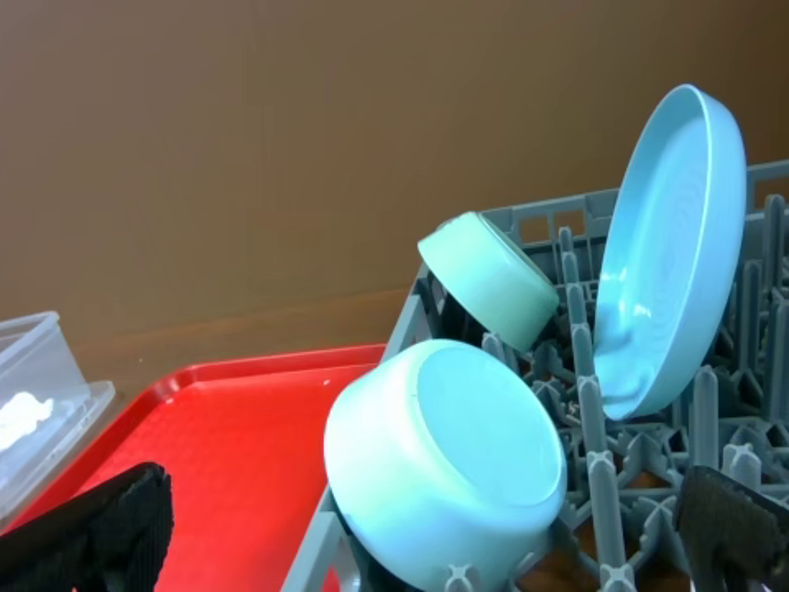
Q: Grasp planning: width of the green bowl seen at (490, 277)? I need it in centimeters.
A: 5.6 centimeters wide.
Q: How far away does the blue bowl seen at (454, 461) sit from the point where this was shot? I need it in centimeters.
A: The blue bowl seen at (454, 461) sits about 21.0 centimeters away.
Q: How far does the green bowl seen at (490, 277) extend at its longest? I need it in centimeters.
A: Looks like 10.2 centimeters.
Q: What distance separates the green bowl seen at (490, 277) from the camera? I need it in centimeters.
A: Somewhere near 35.9 centimeters.
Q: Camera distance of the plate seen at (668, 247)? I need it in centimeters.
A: 33.3 centimeters or so.
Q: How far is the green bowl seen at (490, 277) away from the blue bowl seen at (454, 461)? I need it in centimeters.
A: Best guess: 17.1 centimeters.
